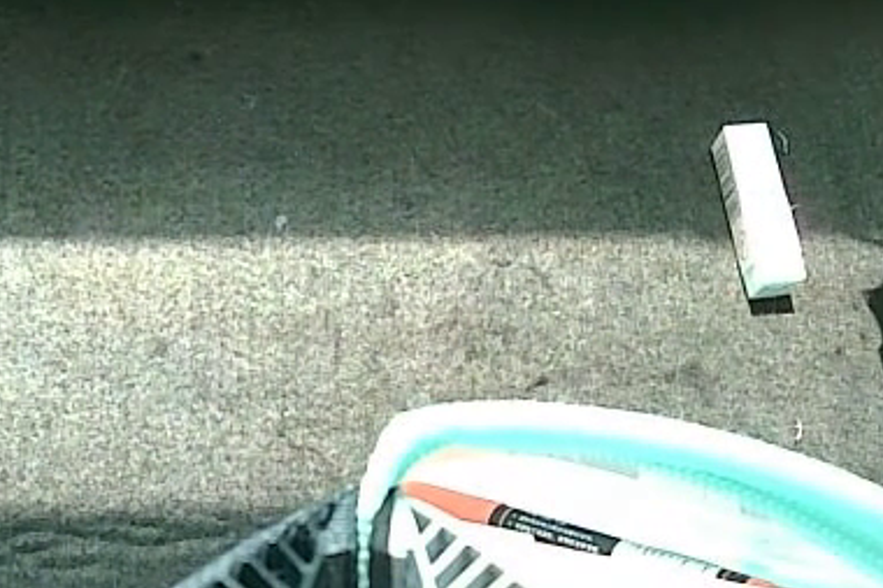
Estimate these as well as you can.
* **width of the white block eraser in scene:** 2.0 centimetres.
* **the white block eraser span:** 6.0 centimetres.
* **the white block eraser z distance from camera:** 34.4 centimetres.
